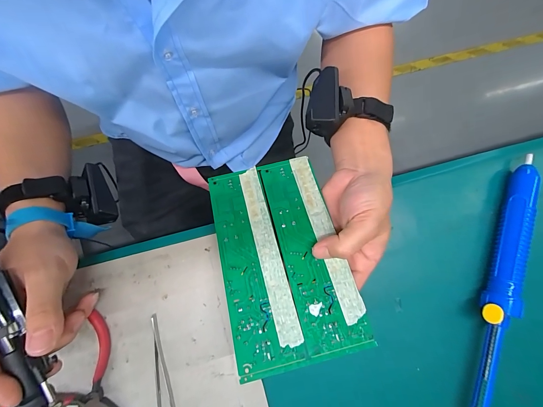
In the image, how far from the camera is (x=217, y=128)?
1.261ft

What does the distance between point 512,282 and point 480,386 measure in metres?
0.108

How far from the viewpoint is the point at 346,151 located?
284mm

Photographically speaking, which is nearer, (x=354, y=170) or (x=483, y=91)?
(x=354, y=170)

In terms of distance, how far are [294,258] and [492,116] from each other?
1.682 m

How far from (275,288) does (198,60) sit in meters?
0.250

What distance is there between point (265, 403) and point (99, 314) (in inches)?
7.52

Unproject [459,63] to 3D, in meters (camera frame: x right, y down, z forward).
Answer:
(1.088, -0.807, 1.543)

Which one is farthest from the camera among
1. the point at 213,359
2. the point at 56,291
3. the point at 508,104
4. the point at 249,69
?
the point at 508,104

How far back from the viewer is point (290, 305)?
0.759ft

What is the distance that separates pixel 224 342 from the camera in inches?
10.85

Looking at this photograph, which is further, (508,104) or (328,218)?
(508,104)

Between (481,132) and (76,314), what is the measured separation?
177.6cm

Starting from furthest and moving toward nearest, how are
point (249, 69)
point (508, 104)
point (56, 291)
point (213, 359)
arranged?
point (508, 104)
point (249, 69)
point (213, 359)
point (56, 291)

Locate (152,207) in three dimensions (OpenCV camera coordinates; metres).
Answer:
(-0.210, 0.007, 0.473)

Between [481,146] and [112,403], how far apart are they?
1.716m

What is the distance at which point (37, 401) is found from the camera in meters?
0.194

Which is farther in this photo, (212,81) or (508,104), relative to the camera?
(508,104)

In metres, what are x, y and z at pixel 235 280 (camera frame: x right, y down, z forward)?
(-0.033, 0.071, 0.243)

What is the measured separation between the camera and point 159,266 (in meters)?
0.284

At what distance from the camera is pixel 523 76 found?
4.617 feet

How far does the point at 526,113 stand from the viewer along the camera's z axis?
1336 millimetres

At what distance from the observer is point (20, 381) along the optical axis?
0.636 feet
